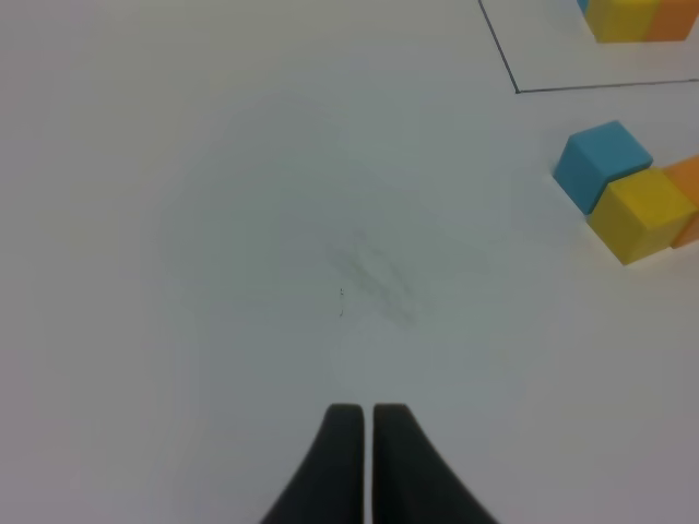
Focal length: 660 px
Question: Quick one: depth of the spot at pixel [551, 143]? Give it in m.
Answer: 0.436

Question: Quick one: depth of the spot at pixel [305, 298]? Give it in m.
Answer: 0.358

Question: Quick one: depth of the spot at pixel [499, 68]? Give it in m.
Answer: 0.476

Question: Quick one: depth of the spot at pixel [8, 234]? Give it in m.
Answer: 0.374

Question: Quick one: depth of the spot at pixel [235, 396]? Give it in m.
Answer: 0.324

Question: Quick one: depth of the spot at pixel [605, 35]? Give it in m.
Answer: 0.495

